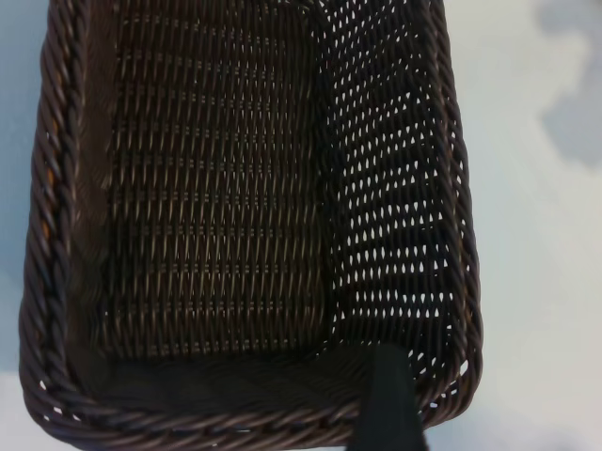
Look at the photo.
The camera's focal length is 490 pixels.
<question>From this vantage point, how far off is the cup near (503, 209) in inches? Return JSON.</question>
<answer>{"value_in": null}</answer>
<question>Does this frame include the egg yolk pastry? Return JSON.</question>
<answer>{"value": false}</answer>
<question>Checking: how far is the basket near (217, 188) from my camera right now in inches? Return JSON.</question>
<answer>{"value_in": 11.0}</answer>
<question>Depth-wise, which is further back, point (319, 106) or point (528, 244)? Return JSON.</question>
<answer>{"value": "point (528, 244)"}</answer>
